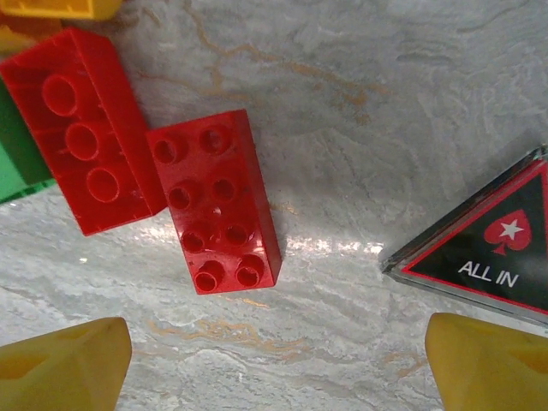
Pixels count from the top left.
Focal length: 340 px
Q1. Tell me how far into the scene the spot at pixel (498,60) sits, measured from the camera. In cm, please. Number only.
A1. 10.6

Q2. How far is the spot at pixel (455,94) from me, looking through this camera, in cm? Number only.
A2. 11.1

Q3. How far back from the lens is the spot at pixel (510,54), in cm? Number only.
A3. 10.5

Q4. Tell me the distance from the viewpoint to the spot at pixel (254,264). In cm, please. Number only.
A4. 11.8

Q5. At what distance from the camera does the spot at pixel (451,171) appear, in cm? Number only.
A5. 11.8

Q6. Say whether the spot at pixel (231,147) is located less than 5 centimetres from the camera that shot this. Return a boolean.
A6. False

